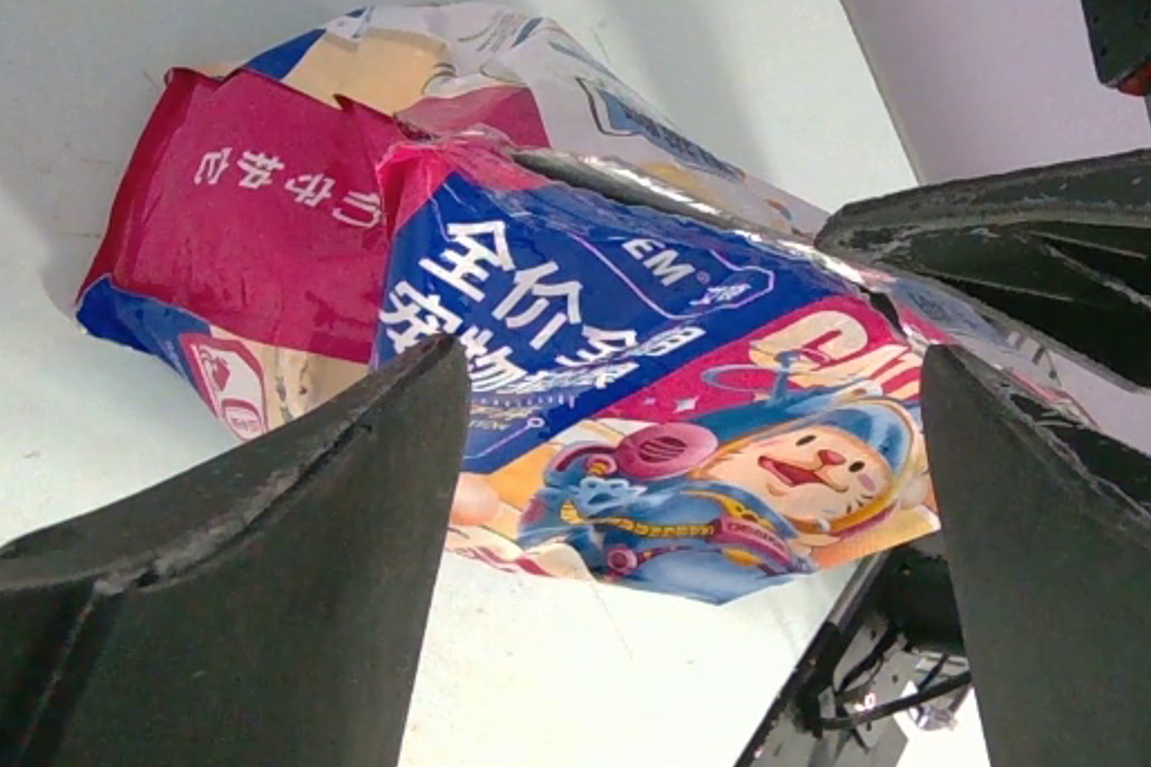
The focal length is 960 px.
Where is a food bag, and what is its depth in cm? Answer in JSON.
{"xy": [693, 461], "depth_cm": 31.9}
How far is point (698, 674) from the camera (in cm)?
54.2
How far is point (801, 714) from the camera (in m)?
0.594
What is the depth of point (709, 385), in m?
0.281
